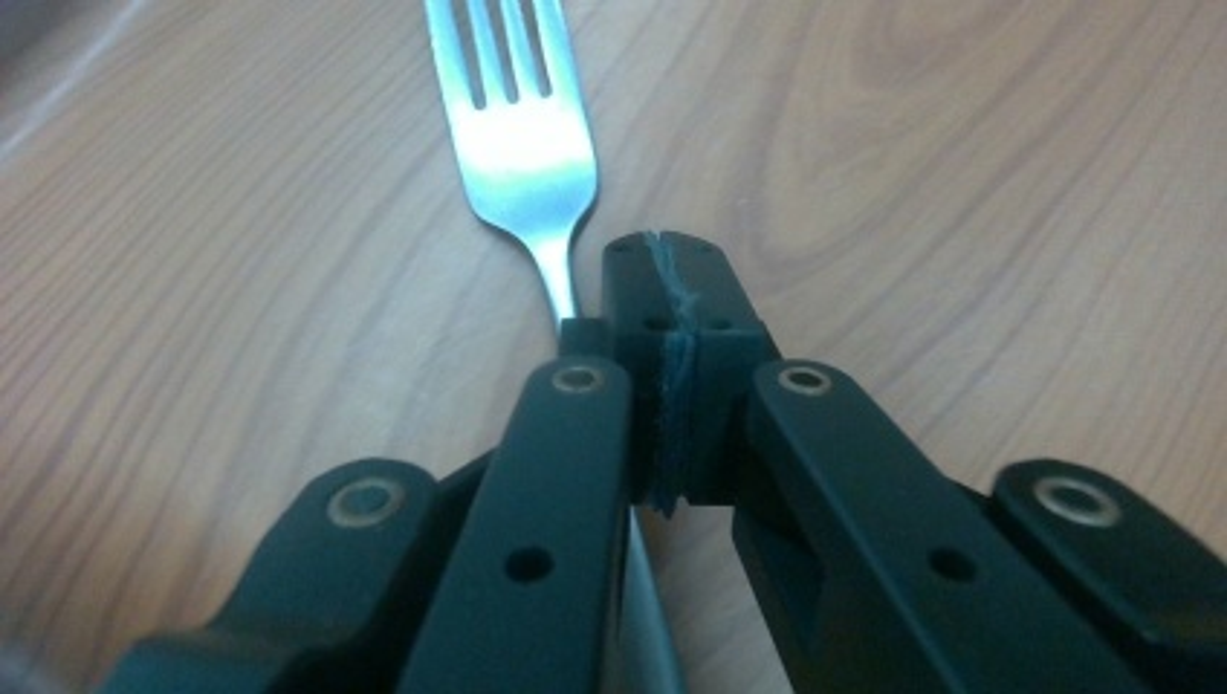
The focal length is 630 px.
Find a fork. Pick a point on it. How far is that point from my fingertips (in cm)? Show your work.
Where the fingertips would meet: pixel (641, 320), depth ≈ 10.8 cm
Fork: pixel (522, 140), depth ≈ 11.0 cm
Forward = object depth - fingertip depth = 11.0 - 10.8 = 0.2 cm
Right of the fingertips ≈ -2.1 cm
Down from the fingertips ≈ -3.2 cm
Total distance = √(forward² + right² + down²) = √(0.2² + (-2.1)² + (-3.2)²) = 3.8 cm
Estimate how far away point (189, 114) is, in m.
0.107
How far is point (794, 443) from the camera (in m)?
0.068
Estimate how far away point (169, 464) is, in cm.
10.2
